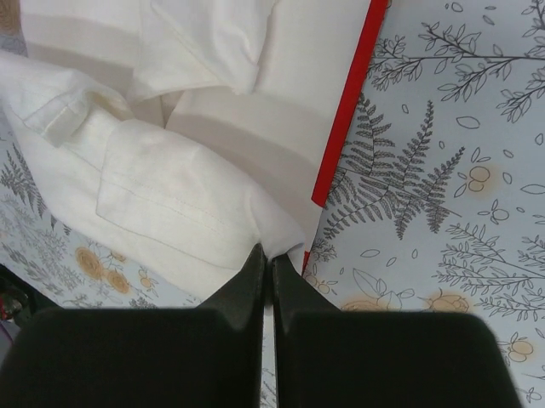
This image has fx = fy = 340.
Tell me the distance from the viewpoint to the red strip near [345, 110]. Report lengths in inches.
6.8 in.
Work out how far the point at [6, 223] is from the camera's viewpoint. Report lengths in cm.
39.9 cm.
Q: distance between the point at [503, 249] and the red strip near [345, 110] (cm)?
11.1 cm.
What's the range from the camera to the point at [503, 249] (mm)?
174 mm.
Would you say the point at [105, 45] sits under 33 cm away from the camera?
Yes.
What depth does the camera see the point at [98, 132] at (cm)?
17.8 cm.
